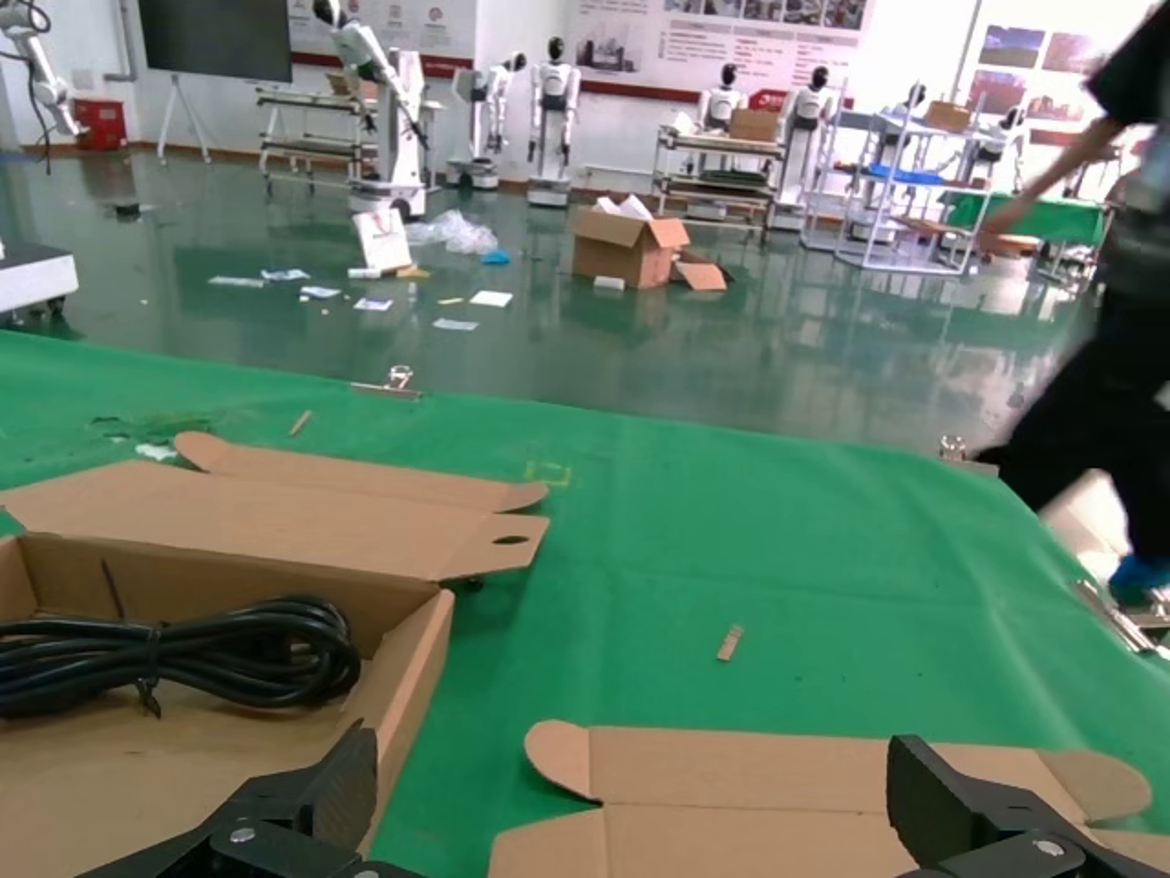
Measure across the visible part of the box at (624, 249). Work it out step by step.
True span ≈ 57.0 cm
Edges: (575, 244), (673, 255)
Span in the image = √((673 - 575)² + (255 - 244)²) = 99 px
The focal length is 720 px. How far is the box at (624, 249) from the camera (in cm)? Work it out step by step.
Depth = focal length · true span / span in the image = 720 · 57.0 / 99 = 414.5 cm
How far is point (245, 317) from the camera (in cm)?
299.7
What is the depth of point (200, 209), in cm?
459.9
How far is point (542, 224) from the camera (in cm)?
525.9
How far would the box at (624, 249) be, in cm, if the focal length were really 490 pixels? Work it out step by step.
Depth = focal length · true span / span in the image = 490 · 57.0 / 99 = 282.1 cm
